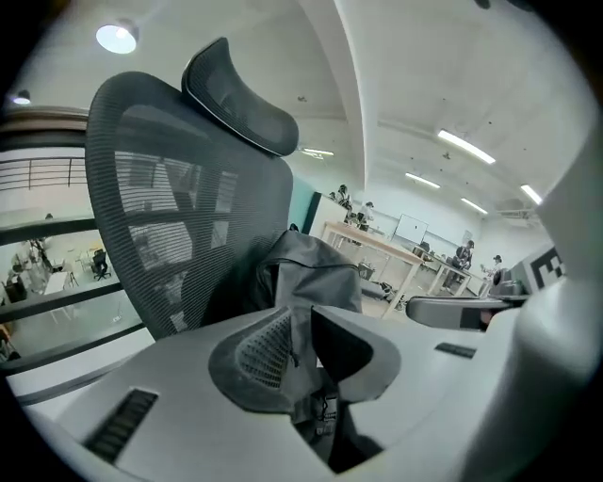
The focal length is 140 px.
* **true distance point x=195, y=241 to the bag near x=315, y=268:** 21.4 centimetres
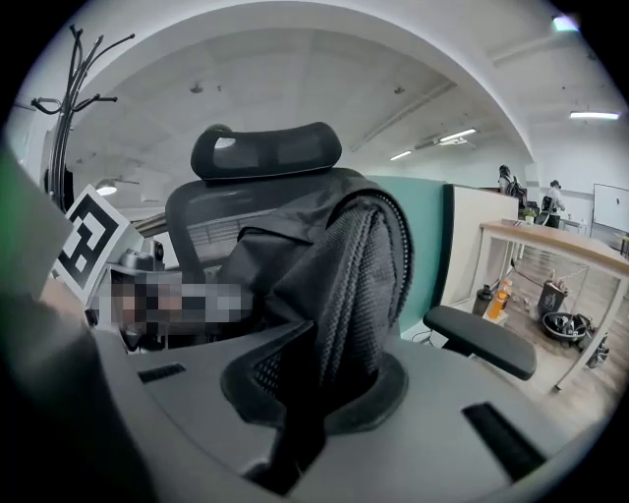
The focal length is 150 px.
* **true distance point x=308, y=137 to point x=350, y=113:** 420.4 centimetres
